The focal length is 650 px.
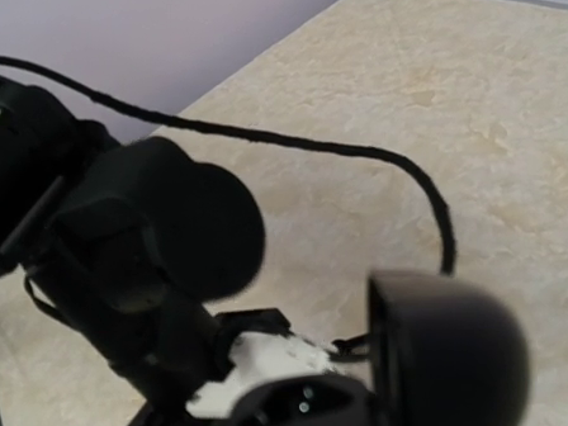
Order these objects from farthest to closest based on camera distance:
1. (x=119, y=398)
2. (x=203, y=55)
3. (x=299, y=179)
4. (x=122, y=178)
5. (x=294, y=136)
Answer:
(x=203, y=55) → (x=294, y=136) → (x=299, y=179) → (x=119, y=398) → (x=122, y=178)

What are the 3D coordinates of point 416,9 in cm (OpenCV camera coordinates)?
(17.0, -26.2, 80.0)

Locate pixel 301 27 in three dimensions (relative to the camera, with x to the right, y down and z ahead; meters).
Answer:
(0.024, -0.269, 0.914)

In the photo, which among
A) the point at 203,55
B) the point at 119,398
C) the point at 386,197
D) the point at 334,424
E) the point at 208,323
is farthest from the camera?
the point at 203,55

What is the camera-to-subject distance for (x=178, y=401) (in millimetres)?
320

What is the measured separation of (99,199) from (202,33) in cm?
71.4

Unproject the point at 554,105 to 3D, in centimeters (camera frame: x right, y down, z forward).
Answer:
(23.9, -9.4, 54.0)

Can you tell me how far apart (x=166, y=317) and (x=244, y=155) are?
418 mm

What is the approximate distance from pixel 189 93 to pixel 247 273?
0.704m

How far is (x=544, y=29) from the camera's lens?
635mm

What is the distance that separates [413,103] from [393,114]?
0.080ft

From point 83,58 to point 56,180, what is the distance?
59.1 centimetres

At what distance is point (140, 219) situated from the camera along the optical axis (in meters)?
0.237

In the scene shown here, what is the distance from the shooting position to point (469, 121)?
1.897ft

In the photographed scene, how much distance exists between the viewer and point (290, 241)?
0.563 m

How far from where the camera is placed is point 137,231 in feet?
0.795

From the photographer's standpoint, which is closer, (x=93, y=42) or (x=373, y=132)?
(x=373, y=132)

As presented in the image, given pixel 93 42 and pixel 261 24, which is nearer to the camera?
pixel 93 42

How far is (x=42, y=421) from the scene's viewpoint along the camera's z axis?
53.0 centimetres

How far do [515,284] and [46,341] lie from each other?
44.2 cm

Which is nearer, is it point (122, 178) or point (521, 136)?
point (122, 178)

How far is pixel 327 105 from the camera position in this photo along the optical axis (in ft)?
2.334

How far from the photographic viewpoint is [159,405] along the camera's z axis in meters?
0.325
